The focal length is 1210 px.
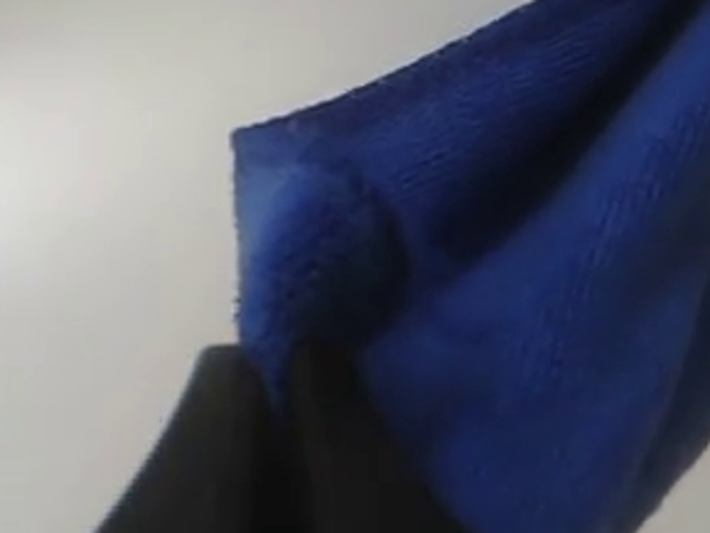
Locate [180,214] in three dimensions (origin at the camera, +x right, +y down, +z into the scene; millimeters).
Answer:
(-65, -19, 450)

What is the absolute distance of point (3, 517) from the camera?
554mm

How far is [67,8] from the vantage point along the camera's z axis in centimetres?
45.2

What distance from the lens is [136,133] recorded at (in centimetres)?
45.1

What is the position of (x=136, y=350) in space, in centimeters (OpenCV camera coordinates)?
(-8.7, 3.3, 48.2)

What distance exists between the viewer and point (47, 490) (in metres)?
0.53

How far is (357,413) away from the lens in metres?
0.10

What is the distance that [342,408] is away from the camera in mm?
102

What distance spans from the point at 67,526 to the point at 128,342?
10.0 cm

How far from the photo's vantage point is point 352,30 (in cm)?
38.9

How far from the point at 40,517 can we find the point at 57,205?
145mm

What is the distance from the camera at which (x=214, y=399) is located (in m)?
0.10

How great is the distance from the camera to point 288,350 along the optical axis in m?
0.12

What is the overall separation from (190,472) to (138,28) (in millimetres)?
365

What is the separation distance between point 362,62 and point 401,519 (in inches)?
12.41

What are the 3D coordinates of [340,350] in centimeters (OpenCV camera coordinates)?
(-0.1, 0.8, 11.7)

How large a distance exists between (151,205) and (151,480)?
0.37 m
